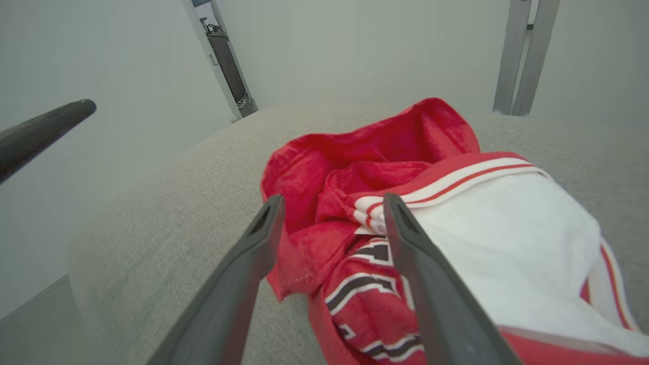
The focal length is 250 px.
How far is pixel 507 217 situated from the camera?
0.430 ft

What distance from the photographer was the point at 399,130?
0.206 m

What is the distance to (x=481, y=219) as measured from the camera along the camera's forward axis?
13.3cm

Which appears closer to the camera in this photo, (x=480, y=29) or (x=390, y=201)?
(x=390, y=201)

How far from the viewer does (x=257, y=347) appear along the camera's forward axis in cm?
17.3

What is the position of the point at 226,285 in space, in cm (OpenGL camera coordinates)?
(-2.6, -2.8, -6.7)

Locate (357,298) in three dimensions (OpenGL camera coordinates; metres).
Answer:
(0.016, -0.058, -0.123)

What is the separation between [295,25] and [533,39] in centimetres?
63.3

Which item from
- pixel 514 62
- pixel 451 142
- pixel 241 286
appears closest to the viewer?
pixel 241 286

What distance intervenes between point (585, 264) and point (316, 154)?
170 mm

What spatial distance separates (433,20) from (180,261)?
2.213 feet

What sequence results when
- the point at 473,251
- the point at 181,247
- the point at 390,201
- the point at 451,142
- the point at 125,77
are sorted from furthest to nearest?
the point at 125,77 → the point at 181,247 → the point at 451,142 → the point at 473,251 → the point at 390,201

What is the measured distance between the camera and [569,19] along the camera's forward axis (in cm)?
42.6

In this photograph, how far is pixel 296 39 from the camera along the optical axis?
0.818 metres

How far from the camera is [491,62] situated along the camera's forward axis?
542 mm

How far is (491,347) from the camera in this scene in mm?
52

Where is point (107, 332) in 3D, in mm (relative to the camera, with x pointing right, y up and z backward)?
(-200, -141, -222)

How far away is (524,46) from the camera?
49.2 centimetres

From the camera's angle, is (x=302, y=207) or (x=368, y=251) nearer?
(x=368, y=251)

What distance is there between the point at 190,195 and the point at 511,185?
350mm

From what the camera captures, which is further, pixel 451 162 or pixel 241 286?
pixel 451 162

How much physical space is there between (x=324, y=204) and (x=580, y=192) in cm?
22.2

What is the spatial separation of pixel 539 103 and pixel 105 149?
110.1 centimetres
